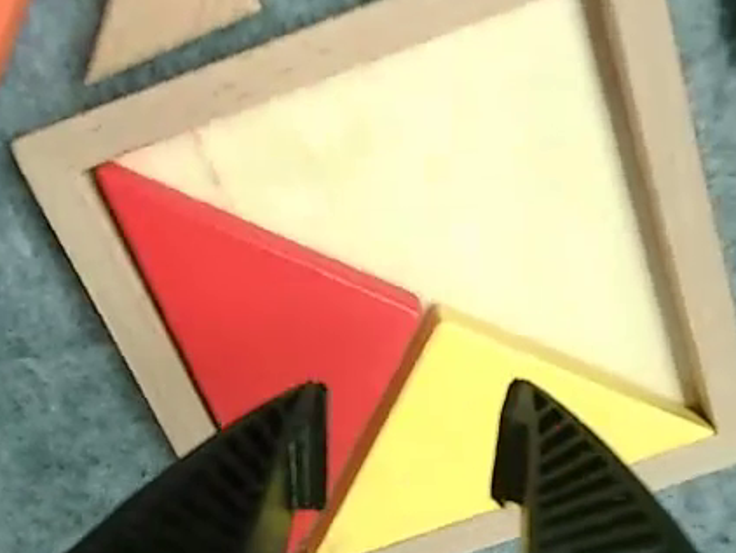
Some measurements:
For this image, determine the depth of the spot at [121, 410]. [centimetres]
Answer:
17.5 cm
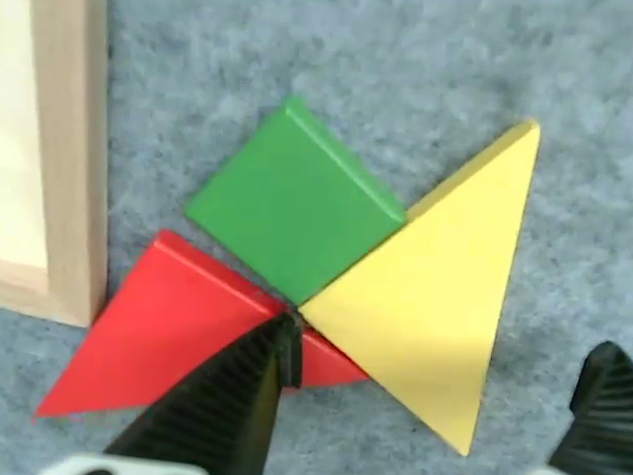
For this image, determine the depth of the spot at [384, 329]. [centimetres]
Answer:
11.5 cm
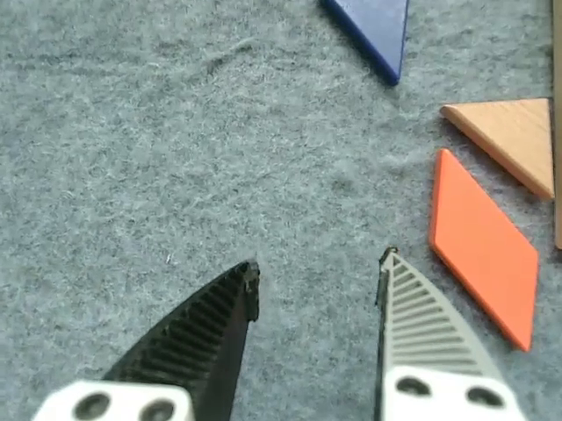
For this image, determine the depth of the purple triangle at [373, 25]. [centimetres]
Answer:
14.2 cm
